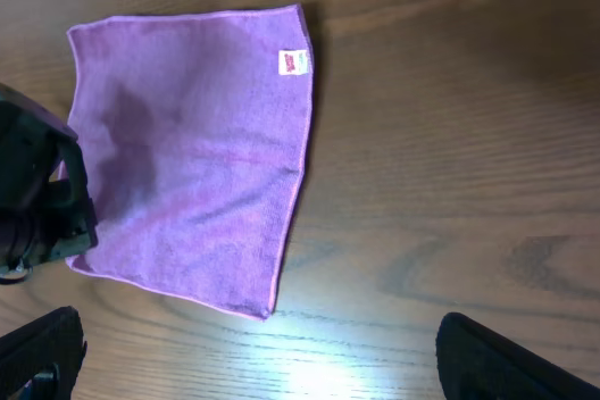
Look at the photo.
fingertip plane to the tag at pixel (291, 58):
28.9 centimeters
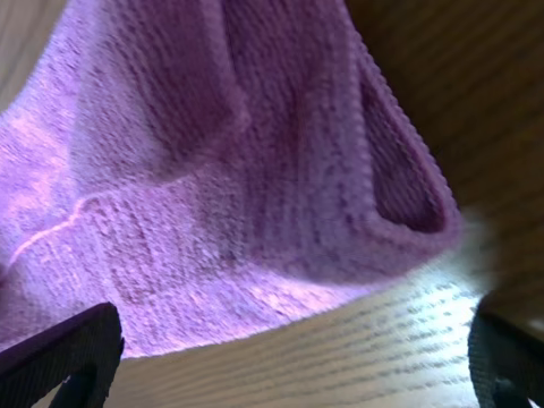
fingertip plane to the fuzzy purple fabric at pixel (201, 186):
3.6 centimeters
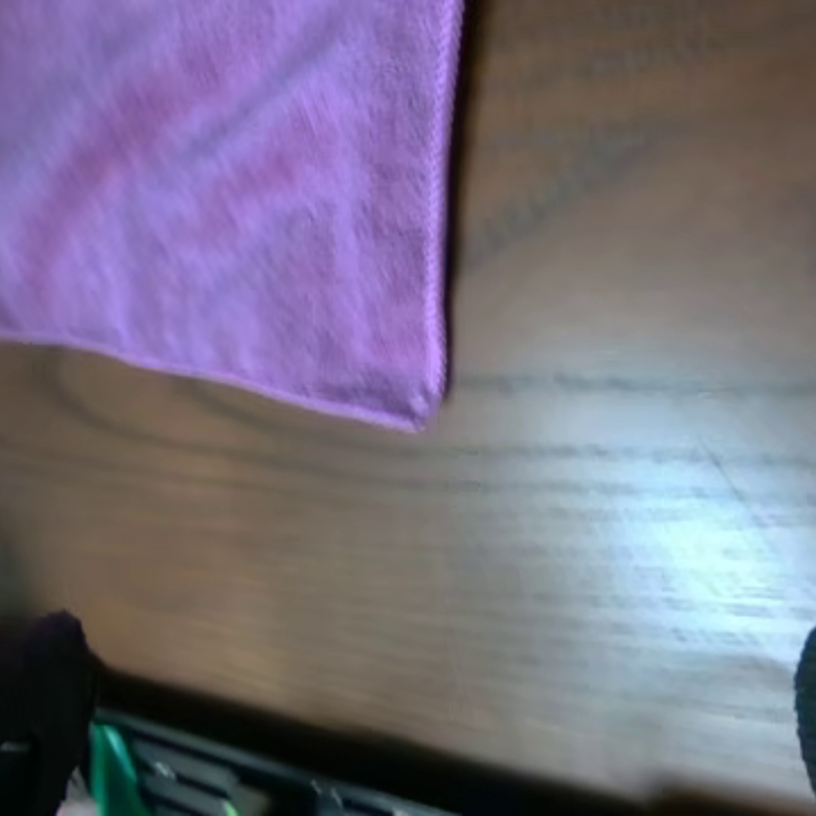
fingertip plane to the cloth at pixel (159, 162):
19.5 centimeters
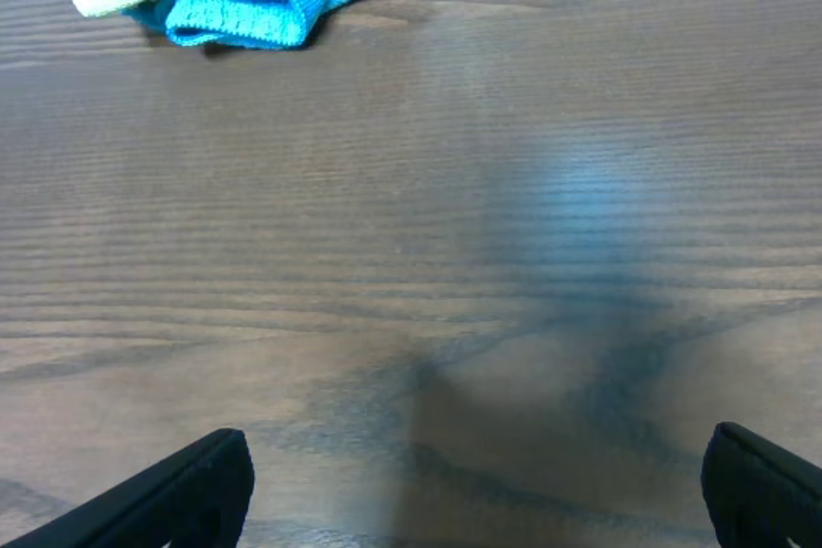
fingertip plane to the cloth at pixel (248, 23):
21.3 centimeters
